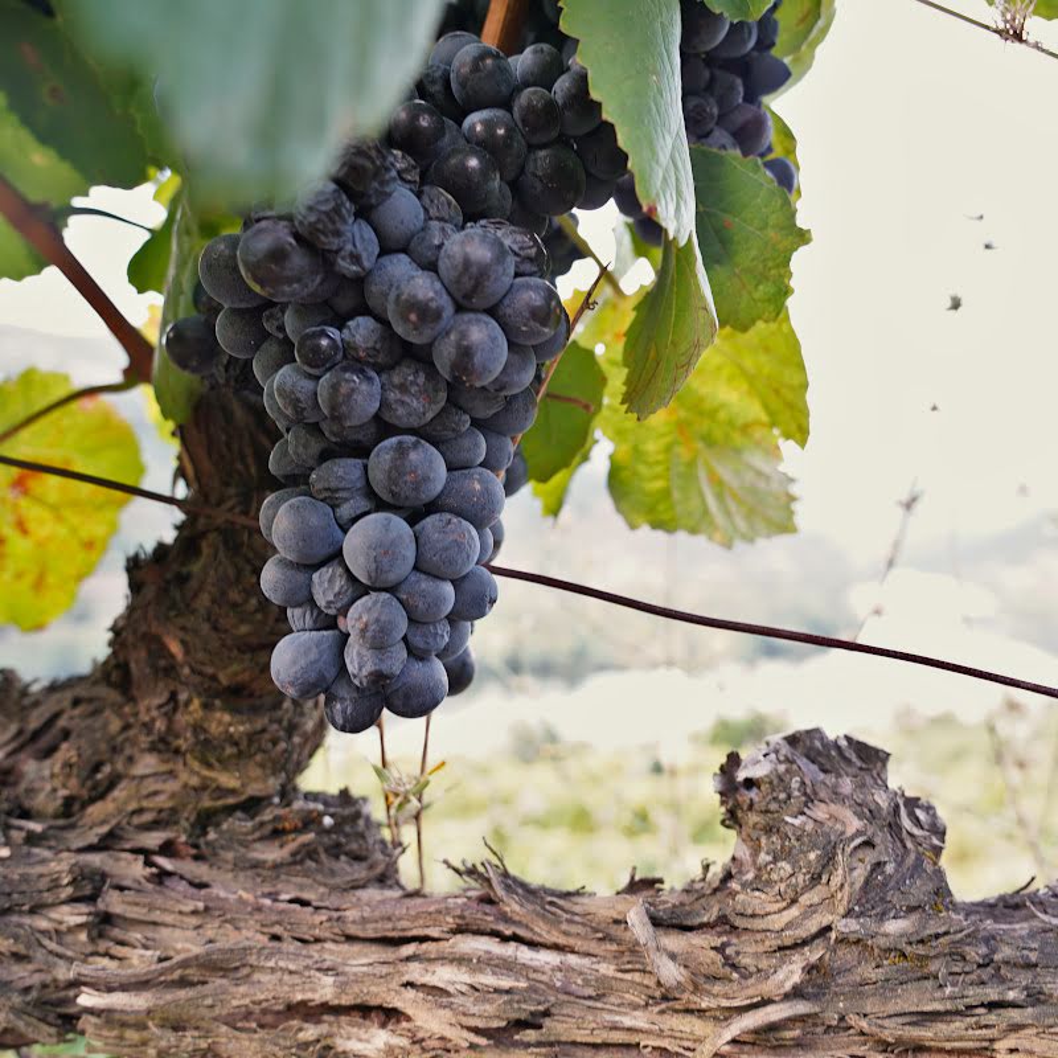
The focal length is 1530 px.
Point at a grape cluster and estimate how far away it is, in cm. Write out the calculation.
Pixel: (393, 389)
Edge pixels: (351, 728), (441, 40)
Apparent size = √((441 − 351)² + (728 − 40)²) = 694 px
Physical size ≈ 13.6 cm
Distance from the camera = focal length × physical size / apparent size = 1530 × 13.6 / 694 = 30.0 cm
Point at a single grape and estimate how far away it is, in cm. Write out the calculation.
Pixel: (279, 262)
Edge pixels: (244, 233), (314, 290)
Apparent size = √((314 − 244)² + (290 − 233)²) = 90 px
Physical size ≈ 1.7 cm
Distance from the camera = focal length × physical size / apparent size = 1530 × 1.7 / 90 = 28.9 cm
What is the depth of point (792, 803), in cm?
37.0
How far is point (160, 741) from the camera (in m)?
0.447
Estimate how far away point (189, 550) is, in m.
0.441
